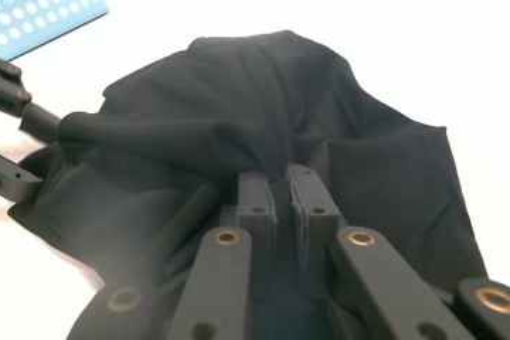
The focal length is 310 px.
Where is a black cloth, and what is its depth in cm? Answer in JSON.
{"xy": [251, 102], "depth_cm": 15.9}
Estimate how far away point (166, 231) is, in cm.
12.3
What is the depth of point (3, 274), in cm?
16.4
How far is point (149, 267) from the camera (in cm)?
11.5
